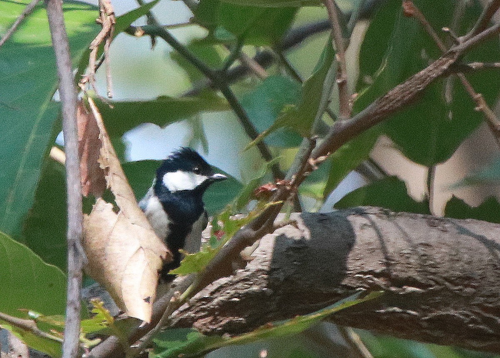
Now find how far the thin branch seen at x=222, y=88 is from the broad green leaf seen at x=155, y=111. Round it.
The distance is about 4 cm.
